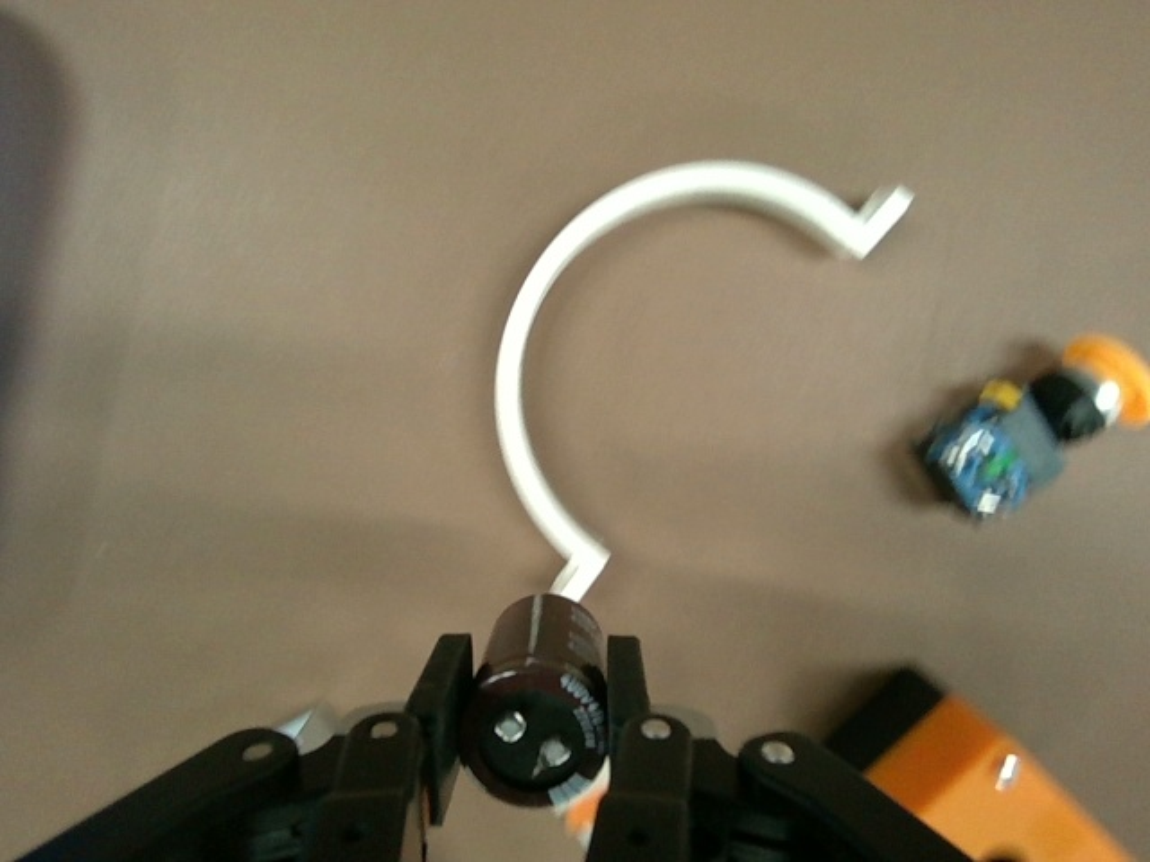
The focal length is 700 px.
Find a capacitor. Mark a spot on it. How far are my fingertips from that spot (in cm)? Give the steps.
Where the fingertips would meet: pixel (536, 701), depth ≈ 16.4 cm
Capacitor: pixel (548, 658), depth ≈ 13.8 cm
Ahead = object depth - fingertip depth = 13.8 - 16.4 = -2.6 cm
Right of the fingertips ≈ 0.4 cm
Down from the fingertips ≈ -1.9 cm
Total distance = √(ahead² + right² + down²) = √((-2.6)² + 0.4² + (-1.9)²) = 3.2 cm
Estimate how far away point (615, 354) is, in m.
0.272
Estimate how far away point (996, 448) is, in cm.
25.1
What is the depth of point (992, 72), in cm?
26.3
